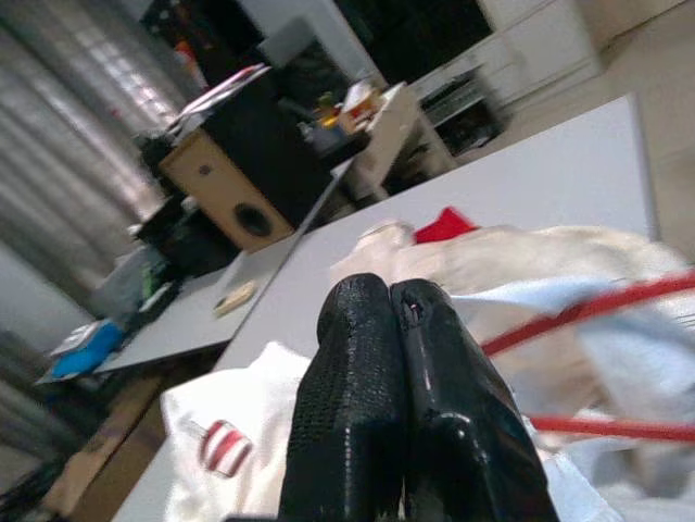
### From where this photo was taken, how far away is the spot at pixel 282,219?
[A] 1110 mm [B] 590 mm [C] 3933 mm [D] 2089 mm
A

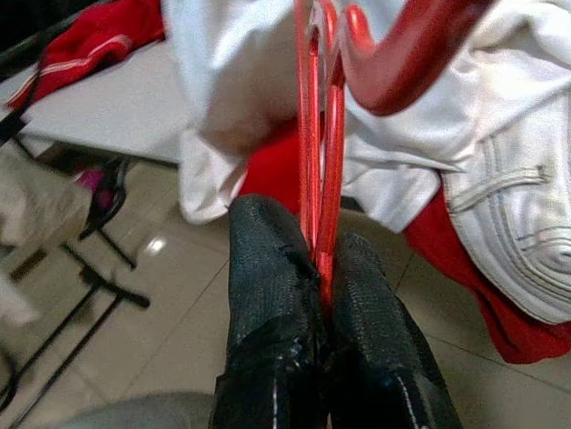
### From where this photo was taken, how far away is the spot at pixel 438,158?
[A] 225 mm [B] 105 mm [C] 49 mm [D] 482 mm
A

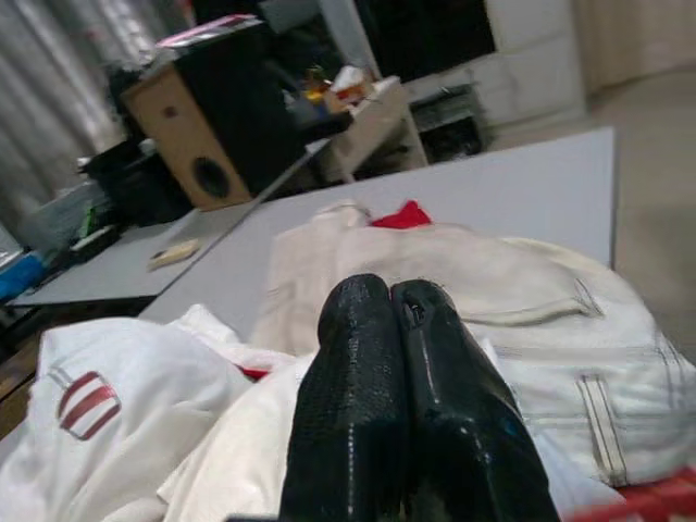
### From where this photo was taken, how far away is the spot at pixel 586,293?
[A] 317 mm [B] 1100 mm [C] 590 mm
A

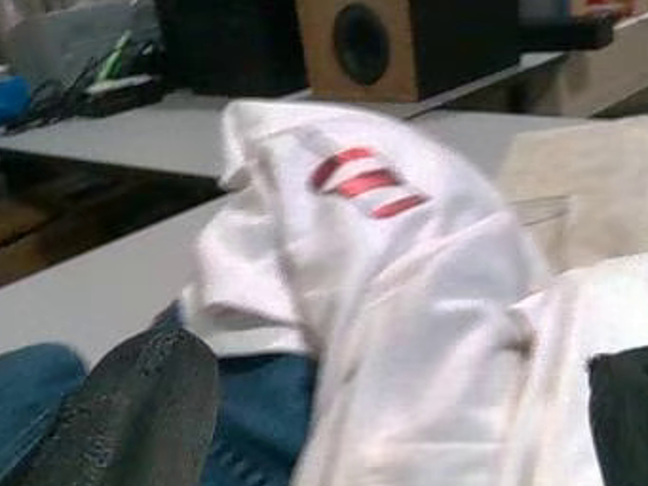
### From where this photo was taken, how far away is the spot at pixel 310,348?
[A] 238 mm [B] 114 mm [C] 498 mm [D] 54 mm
A

